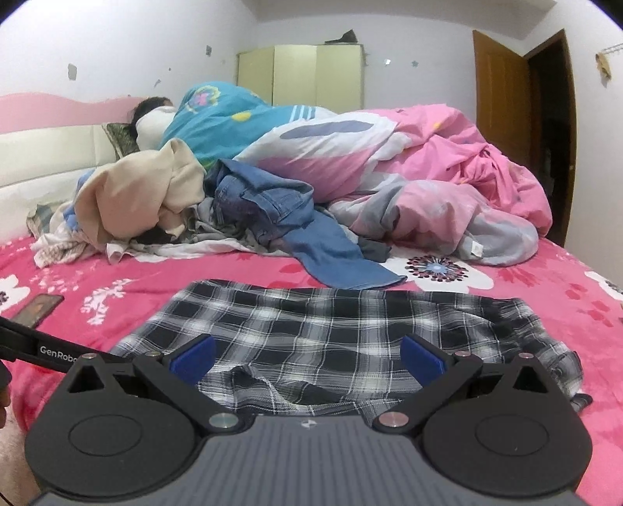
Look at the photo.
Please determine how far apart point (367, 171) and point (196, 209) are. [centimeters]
41.9 cm
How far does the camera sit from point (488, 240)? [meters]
0.567 m
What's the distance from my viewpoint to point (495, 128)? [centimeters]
177.2 cm
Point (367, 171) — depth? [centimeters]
68.7 cm
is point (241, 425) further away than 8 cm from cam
no
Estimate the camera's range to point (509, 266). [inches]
21.6 in
